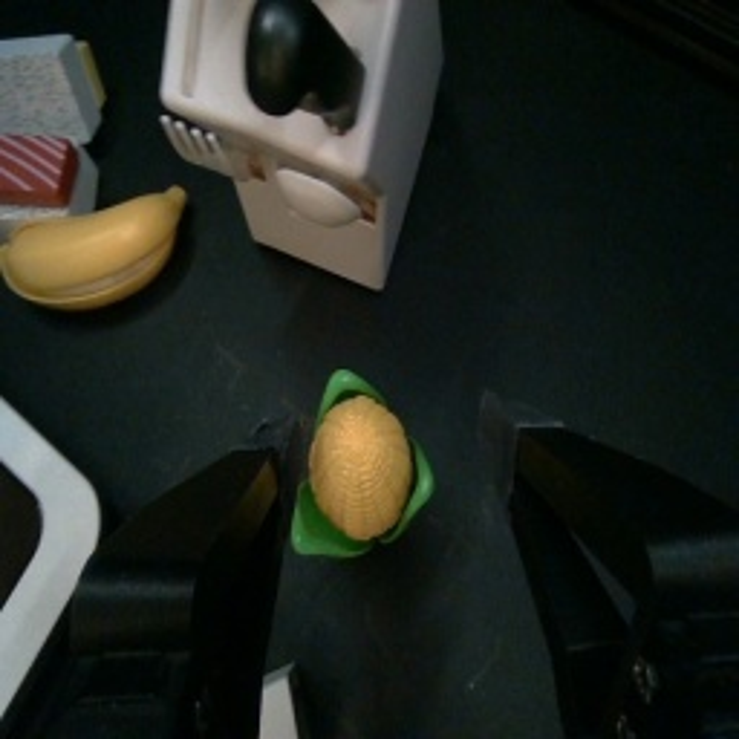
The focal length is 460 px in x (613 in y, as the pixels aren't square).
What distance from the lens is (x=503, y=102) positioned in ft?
0.900

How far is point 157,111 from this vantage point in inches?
10.88

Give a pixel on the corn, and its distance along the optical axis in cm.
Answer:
[362,469], 15.0 cm

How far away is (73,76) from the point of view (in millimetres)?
245

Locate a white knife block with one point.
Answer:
[304,116]

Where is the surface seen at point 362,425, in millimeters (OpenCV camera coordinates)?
(-3, 15, 153)

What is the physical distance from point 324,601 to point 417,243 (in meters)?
0.146

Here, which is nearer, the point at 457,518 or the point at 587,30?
the point at 457,518

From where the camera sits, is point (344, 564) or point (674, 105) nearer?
point (344, 564)

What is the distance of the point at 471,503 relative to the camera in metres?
0.213

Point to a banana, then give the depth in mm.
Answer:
(88, 252), 218 mm

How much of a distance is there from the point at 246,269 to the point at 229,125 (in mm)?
106

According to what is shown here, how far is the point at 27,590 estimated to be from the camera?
0.571ft

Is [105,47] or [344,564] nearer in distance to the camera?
[344,564]

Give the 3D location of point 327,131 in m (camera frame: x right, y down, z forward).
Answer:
(-0.014, -0.055, 0.140)

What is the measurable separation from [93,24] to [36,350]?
173 millimetres

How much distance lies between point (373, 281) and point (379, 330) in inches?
0.76

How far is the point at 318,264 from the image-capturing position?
0.239 metres

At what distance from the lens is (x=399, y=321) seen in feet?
0.780

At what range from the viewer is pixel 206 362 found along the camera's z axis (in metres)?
0.234
